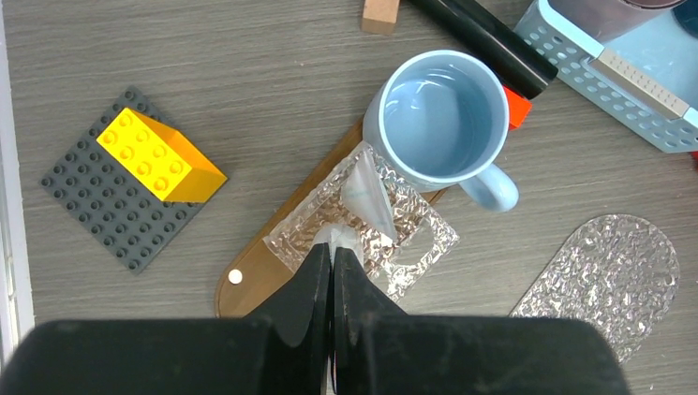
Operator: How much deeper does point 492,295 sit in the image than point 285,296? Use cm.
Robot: about 30.0 cm
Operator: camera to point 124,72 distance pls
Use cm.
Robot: about 38.2 cm
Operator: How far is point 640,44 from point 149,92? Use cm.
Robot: about 47.6 cm
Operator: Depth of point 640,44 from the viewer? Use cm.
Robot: about 39.8 cm
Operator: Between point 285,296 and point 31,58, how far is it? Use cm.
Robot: about 43.7 cm
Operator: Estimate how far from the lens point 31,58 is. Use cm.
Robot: about 37.9 cm
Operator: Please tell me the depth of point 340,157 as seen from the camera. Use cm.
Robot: about 37.1 cm
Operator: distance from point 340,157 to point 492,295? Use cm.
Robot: about 19.7 cm
